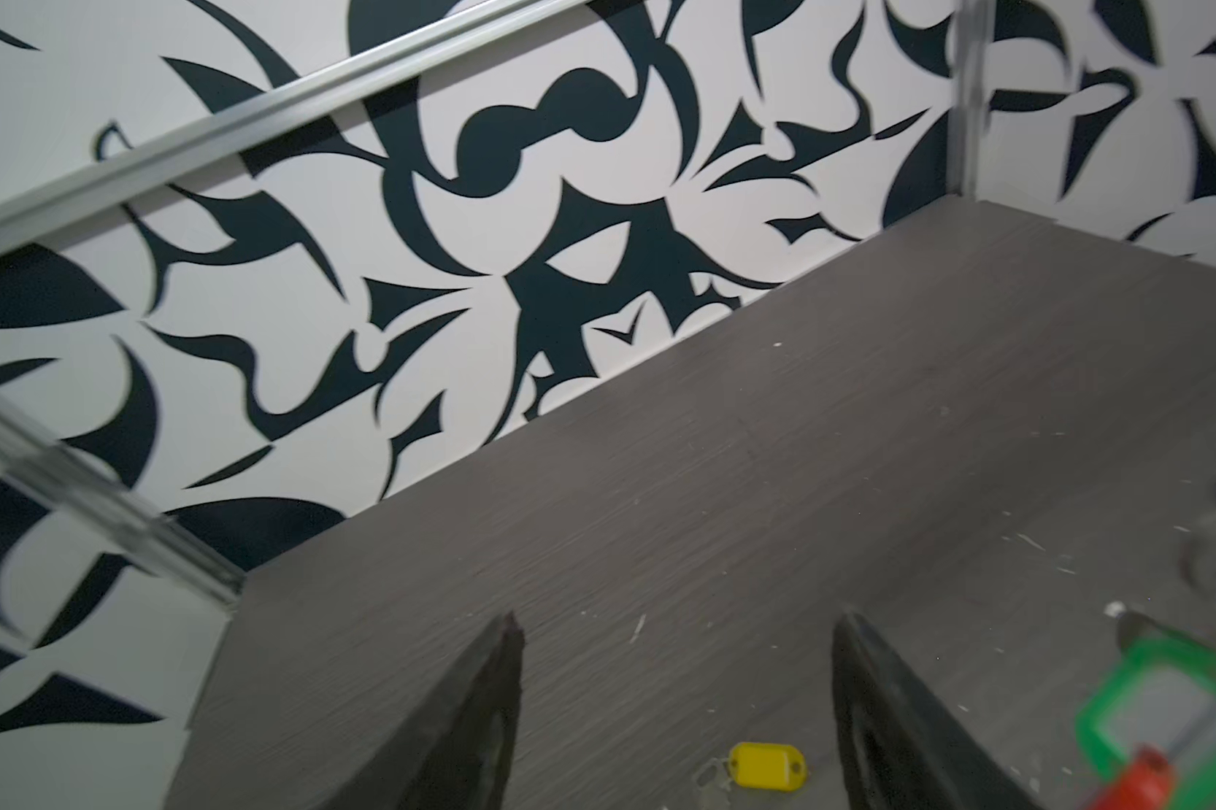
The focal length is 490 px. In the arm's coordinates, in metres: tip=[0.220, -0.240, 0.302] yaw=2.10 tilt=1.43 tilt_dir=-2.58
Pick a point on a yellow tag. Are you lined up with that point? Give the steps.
Yellow tag: pixel (768, 767)
Spot straight below the gripper: below the image
Gap right in the image ≈ -0.017 m
Gap up in the image ≈ 0.070 m
Image right, in the arm's axes = (cos(yaw), sin(yaw)) = (cos(2.10), sin(2.10)) = (-0.505, 0.863)
Image up, in the arm's axes = (-sin(yaw), cos(yaw)) = (-0.863, -0.505)
Move = gap right × image right + gap up × image up = -0.017 × (-0.505, 0.863) + 0.070 × (-0.863, -0.505) = (-0.052, -0.050) m
Goal = tip + move = (0.220, -0.240) + (-0.052, -0.050) = (0.168, -0.290) m
Distance to move = √((-0.052)² + (-0.050)²) = 0.072 m
Lined up (within 0.02 m)? 0.072 ≥ 0.02, so no
